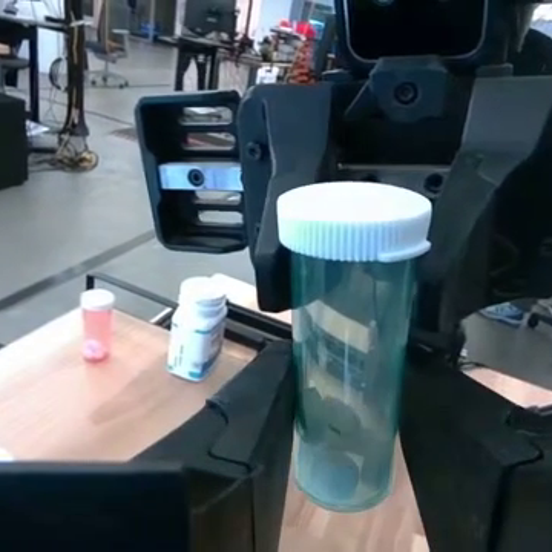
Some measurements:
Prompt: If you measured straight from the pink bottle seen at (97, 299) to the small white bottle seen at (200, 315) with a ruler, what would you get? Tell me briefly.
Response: About 9.1cm.

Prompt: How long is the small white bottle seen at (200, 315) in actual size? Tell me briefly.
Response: Somewhere around 9.0cm.

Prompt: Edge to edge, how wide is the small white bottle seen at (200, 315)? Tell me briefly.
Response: Around 4.3cm, I'd say.

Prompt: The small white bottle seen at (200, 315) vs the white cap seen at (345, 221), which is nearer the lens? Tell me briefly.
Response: The white cap, by the look of it.

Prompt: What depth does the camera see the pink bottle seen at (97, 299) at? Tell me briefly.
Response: 42.6cm or so.

